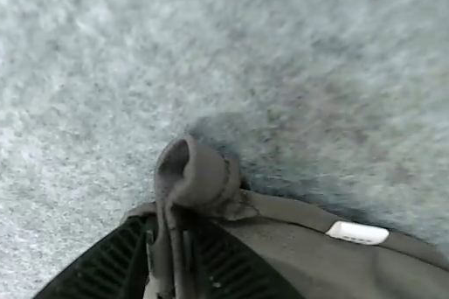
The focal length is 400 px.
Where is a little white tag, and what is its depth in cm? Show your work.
Location: (357, 232)
Edge pixels: (330, 229), (386, 238)
Apparent size = √((386 − 330)² + (238 − 229)²) = 57 px
Actual size ≈ 1.9 cm
Distance = focal length × actual size ÷ apparent size = 400 × 1.9 ÷ 57 = 13.3 cm
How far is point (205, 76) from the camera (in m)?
0.106
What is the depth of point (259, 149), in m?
0.121
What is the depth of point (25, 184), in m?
0.156
